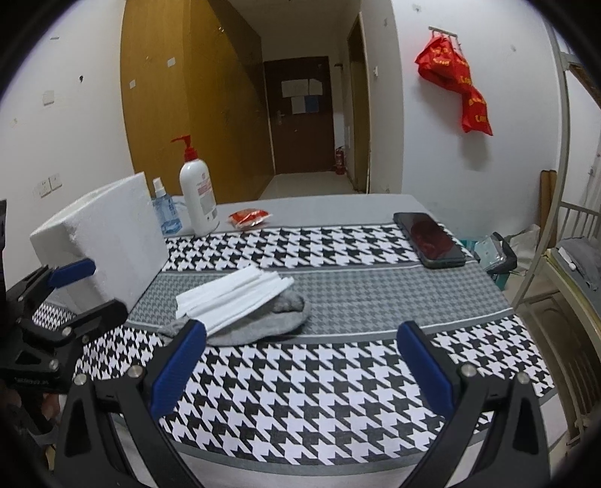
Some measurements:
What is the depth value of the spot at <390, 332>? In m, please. 0.210 metres or so.
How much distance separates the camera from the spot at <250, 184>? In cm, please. The camera is 247.2 centimetres from the spot at <250, 184>.
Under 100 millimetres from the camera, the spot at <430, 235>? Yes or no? no
